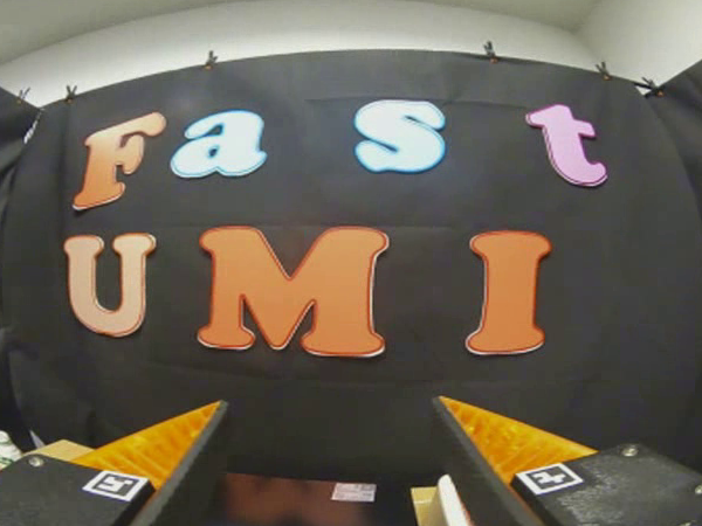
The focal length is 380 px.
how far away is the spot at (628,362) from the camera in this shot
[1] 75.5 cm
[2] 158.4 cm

[1] 75.5 cm

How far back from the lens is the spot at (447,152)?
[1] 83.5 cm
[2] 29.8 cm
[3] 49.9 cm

[1] 83.5 cm

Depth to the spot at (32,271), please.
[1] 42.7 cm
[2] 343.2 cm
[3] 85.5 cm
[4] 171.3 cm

[3] 85.5 cm

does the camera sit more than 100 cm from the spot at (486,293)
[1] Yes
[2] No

[2] No

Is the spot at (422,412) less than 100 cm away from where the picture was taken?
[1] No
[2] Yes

[2] Yes

